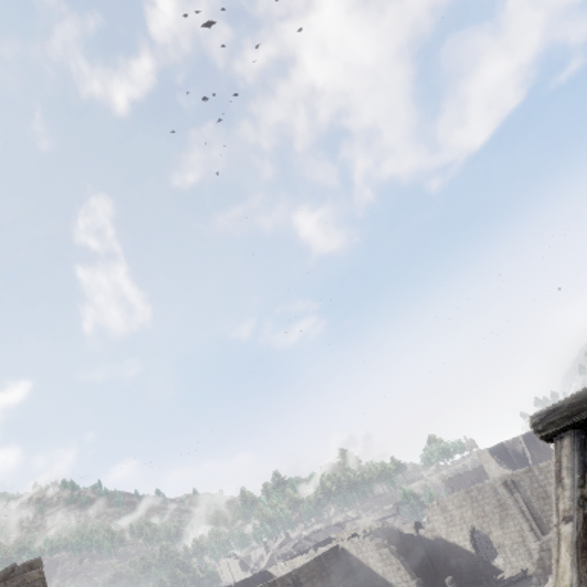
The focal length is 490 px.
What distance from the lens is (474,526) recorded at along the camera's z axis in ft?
130

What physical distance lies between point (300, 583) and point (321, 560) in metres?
2.96

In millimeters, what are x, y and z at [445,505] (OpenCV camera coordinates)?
(12681, 18619, 41444)

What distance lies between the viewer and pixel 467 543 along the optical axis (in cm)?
4011

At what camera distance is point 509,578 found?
35.4 meters

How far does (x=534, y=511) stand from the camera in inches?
1464

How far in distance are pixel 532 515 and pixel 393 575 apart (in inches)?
456

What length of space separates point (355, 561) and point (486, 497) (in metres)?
11.8

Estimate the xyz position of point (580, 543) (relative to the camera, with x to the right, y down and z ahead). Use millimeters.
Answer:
(2863, 2615, 5066)

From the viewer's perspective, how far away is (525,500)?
37593 millimetres

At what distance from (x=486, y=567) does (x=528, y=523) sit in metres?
5.69

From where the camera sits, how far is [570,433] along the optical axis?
6457 millimetres

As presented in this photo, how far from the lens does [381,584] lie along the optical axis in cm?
3417

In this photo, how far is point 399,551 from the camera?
1599 inches

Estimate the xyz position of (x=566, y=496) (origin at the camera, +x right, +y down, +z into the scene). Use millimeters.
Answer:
(3002, 2362, 5659)

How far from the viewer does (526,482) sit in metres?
37.6
